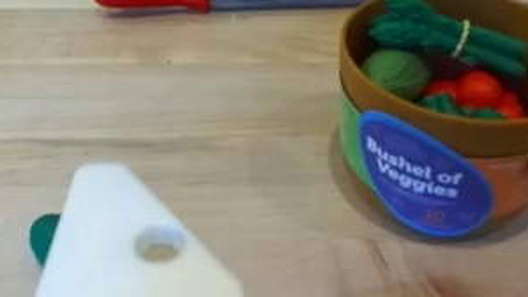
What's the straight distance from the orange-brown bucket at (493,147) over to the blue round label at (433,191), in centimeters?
Around 4.4 centimeters.
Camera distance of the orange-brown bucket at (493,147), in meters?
0.314 meters.
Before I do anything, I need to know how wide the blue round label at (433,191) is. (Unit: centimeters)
Looks like 8.2 centimeters.
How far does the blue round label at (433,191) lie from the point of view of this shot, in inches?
It's about 13.5 inches away.
